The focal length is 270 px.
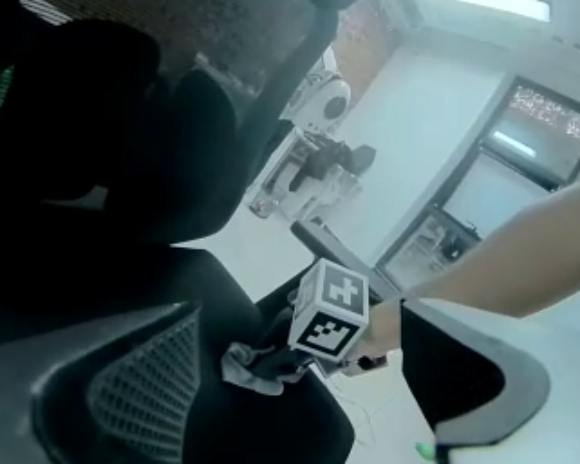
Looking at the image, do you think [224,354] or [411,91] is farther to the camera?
[411,91]

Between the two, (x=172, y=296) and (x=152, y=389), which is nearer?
(x=152, y=389)

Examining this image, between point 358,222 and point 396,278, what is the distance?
0.707 metres

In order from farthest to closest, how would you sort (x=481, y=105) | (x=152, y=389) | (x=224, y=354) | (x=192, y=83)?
1. (x=481, y=105)
2. (x=224, y=354)
3. (x=192, y=83)
4. (x=152, y=389)

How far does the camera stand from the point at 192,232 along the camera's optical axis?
50.8 cm

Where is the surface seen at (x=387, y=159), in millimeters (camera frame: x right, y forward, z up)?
(1002, 2614, 721)

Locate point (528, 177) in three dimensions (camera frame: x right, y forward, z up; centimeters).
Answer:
(218.9, 197.2, 40.5)

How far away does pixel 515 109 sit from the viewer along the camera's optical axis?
79.83 inches

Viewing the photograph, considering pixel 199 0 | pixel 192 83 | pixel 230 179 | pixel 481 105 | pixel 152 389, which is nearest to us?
pixel 152 389

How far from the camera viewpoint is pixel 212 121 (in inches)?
14.73

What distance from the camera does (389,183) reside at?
8.452 feet

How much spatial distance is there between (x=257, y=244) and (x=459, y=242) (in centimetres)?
190.2

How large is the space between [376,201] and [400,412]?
1.873 meters

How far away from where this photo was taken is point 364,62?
2.629m

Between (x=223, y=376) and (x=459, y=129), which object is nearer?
(x=223, y=376)

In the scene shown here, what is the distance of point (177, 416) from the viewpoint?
10.5cm

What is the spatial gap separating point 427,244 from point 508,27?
2301 millimetres

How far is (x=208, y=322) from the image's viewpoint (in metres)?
0.421

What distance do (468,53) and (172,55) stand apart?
10.376ft

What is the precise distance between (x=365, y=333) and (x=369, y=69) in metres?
3.247

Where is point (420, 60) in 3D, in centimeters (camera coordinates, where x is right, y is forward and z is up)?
(146.7, 245.9, 187.7)

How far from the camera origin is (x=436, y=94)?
2.327 metres

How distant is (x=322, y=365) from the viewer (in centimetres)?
31.6
